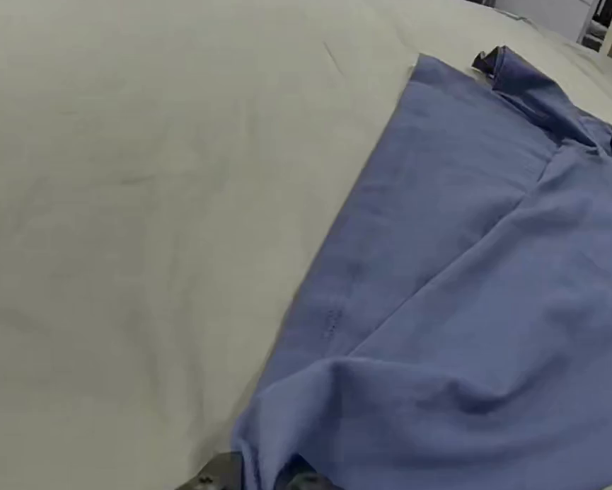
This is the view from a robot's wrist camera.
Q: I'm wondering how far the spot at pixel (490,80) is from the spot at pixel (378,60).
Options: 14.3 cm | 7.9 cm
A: 14.3 cm
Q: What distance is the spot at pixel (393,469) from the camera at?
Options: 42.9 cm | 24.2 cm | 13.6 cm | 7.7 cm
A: 13.6 cm
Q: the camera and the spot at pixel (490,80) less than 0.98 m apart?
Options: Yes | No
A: Yes
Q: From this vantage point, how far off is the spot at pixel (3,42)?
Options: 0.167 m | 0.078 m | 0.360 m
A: 0.360 m
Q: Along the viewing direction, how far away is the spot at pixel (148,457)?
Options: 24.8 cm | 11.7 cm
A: 11.7 cm
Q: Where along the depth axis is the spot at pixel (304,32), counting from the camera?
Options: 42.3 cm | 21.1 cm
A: 42.3 cm
